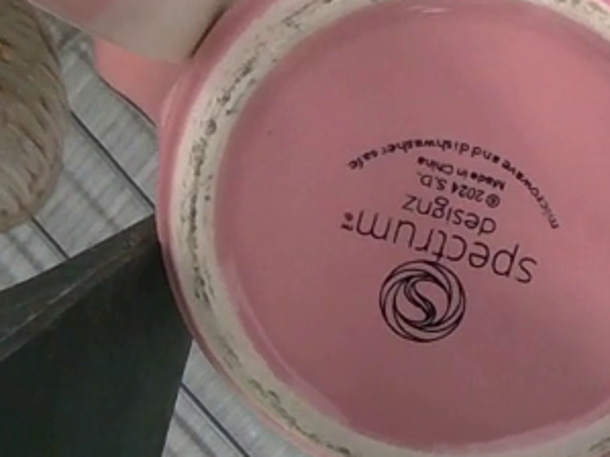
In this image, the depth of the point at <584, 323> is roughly 0.12 m.
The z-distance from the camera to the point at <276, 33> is 0.12 m.
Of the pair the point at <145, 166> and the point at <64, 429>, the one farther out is the point at <145, 166>.
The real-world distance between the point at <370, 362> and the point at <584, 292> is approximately 0.03 m.
